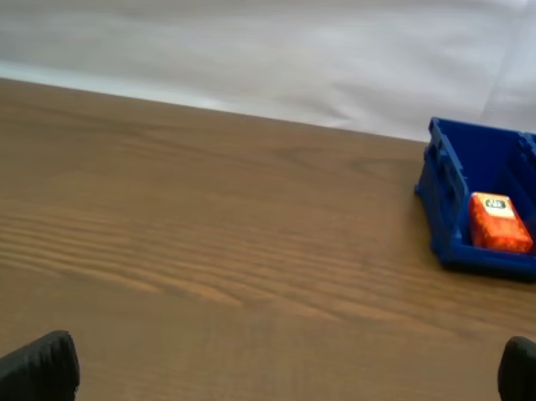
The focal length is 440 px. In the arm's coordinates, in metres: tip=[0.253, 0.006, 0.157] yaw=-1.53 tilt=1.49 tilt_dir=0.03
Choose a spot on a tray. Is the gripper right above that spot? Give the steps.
Tray: pixel (450, 207)
Going straight down, the gripper lands: below the picture
Offset right in the picture ≈ 0.145 m
Offset up in the picture ≈ 0.261 m
Picture right, in the arm's axes = (cos(yaw), sin(yaw)) = (cos(-1.53), sin(-1.53)) = (0.041, -0.999)
Picture up, in the arm's axes = (-sin(yaw), cos(yaw)) = (0.999, 0.041)
Move = offset right × picture right + offset up × picture up = 0.145 × (0.041, -0.999) + 0.261 × (0.999, 0.041) = (0.267, -0.134) m
Goal = tip + move = (0.253, 0.006) + (0.267, -0.134) = (0.520, -0.128) m
Distance to move = √(0.267² + (-0.134)²) = 0.299 m
Lined up (within 0.02 m)? 0.299 ≥ 0.02, so no
